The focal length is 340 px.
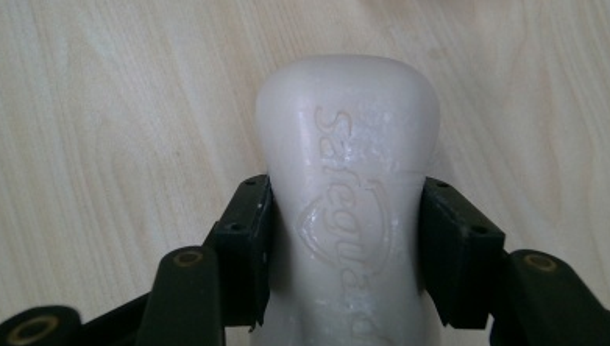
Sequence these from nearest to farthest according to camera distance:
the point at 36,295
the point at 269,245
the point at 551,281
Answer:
the point at 551,281 → the point at 269,245 → the point at 36,295

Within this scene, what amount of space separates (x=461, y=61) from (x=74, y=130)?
16.9 cm

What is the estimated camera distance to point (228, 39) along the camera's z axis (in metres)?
0.145

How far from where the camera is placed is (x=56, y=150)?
143 mm

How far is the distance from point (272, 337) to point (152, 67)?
121 millimetres

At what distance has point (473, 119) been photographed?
14.8cm

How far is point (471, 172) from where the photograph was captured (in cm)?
14.7

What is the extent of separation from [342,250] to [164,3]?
13.4cm

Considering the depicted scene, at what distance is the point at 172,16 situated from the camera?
0.145 meters

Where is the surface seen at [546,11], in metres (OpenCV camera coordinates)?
(0.108, -0.072, 0.149)

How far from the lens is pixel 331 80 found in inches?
2.95

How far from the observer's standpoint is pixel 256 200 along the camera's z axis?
8.2 centimetres

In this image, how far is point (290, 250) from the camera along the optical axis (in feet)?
0.246

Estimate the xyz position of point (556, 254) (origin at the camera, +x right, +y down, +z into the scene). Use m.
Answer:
(0.112, 0.036, 0.148)

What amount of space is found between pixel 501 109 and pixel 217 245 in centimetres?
13.8

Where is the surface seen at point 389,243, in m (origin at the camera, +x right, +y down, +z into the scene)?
(0.018, 0.015, 0.073)

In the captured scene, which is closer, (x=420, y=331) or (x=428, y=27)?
(x=420, y=331)

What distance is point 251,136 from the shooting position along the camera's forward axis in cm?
14.5

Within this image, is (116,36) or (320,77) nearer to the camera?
(320,77)

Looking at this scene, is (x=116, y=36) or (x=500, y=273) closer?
(x=500, y=273)

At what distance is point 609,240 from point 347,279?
15.0cm

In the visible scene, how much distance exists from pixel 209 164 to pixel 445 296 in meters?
0.105

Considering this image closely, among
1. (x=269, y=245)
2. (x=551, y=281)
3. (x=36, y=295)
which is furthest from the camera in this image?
(x=36, y=295)
